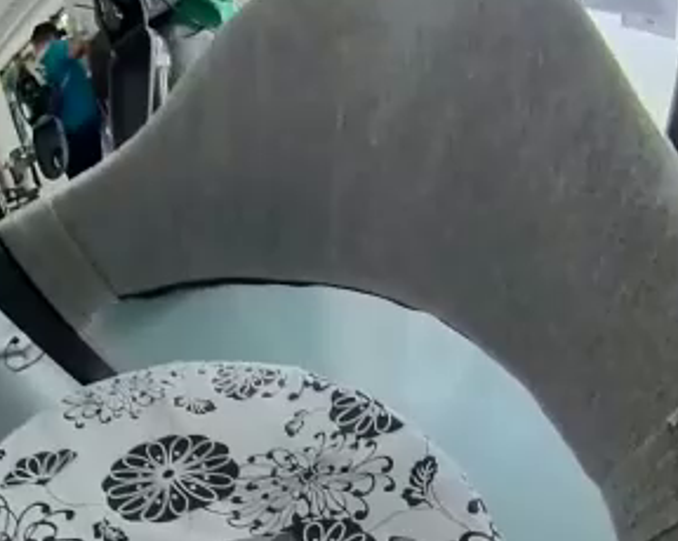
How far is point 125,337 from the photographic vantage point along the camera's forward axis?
1.130 m

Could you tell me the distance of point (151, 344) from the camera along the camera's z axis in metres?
1.081

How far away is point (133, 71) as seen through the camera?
102.9cm

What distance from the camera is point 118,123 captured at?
42.03 inches

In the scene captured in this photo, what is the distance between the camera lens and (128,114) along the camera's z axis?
1.064m

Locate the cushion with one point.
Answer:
(168,462)

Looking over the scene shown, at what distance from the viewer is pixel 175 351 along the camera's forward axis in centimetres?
103.5

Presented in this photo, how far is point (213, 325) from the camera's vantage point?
3.741 ft

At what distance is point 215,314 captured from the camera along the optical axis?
1203 millimetres
